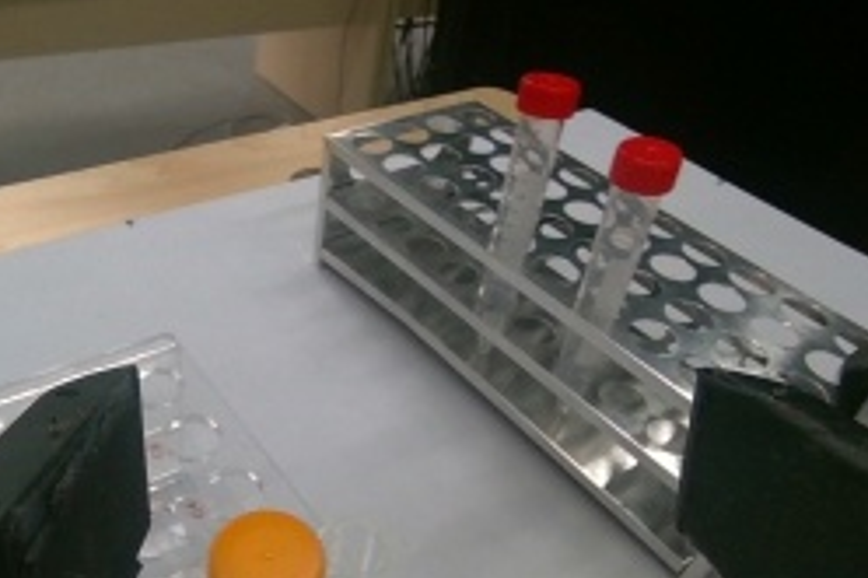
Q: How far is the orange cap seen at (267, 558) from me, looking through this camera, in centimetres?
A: Roughly 13.1 cm.
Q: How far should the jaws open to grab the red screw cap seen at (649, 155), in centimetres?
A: It measures about 1.9 cm.
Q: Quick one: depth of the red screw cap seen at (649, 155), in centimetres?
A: Estimated at 23.7 cm.
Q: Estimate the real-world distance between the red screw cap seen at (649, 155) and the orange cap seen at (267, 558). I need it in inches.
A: About 7.3 in.
